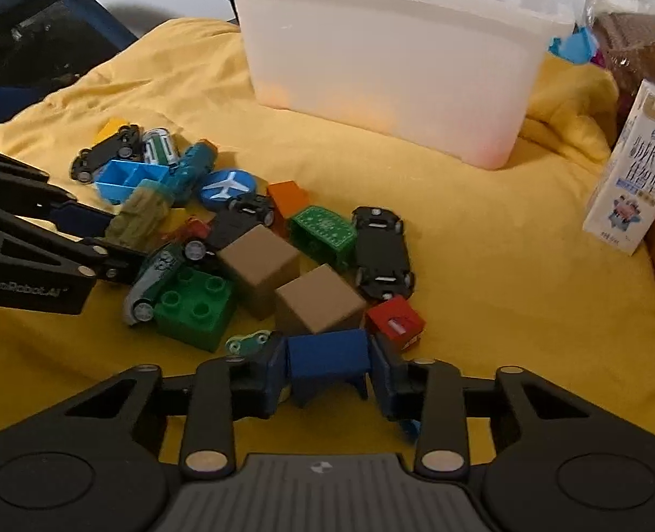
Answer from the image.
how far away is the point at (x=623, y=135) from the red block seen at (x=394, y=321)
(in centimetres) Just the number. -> 21.5
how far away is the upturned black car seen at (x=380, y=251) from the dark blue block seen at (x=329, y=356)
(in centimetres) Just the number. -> 8.8
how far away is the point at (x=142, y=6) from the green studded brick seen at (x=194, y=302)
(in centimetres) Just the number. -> 102.0
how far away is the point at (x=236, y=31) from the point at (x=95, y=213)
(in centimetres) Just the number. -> 38.5
